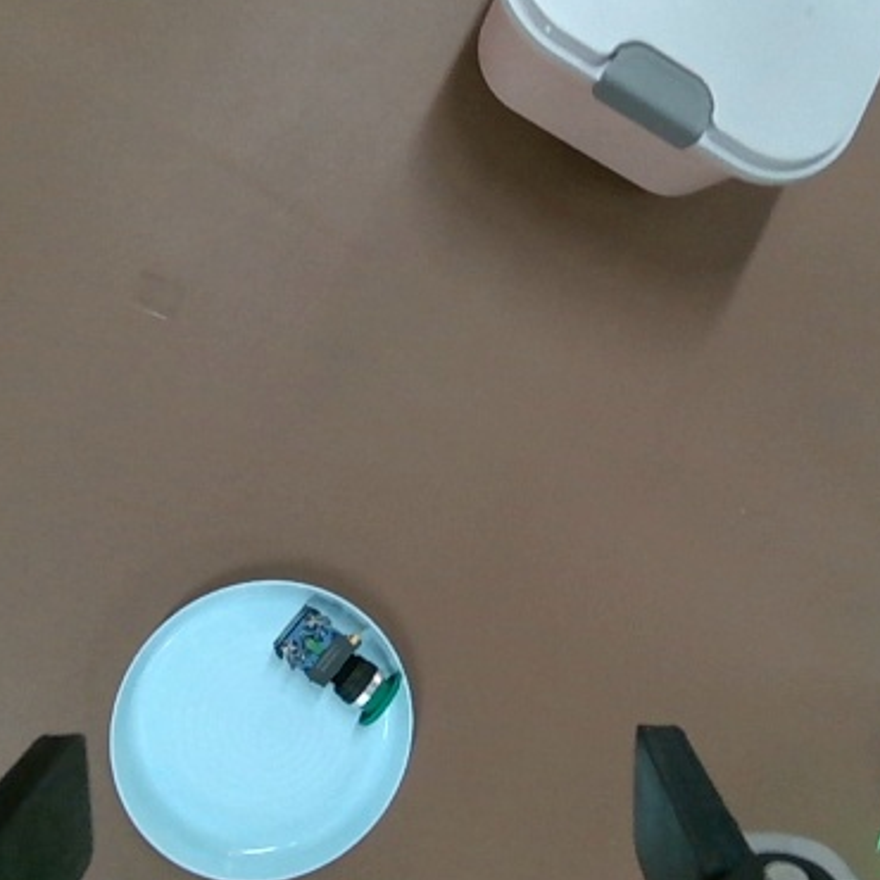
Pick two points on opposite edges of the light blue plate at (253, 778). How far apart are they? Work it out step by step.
Actual size ≈ 18.2 cm
Edge pixels: (159, 630), (362, 833)
Size in the image = √((362 - 159)² + (833 - 630)²) = 287 px
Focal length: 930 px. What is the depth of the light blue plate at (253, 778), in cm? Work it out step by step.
Depth = focal length · actual size / size in the image = 930 · 18.2 / 287 = 59.0 cm
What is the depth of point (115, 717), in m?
0.551
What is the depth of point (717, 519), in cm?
66.1
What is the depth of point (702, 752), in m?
0.648
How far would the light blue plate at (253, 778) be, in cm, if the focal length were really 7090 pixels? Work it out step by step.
Depth = focal length · actual size / size in the image = 7090 · 18.2 / 287 = 449.6 cm
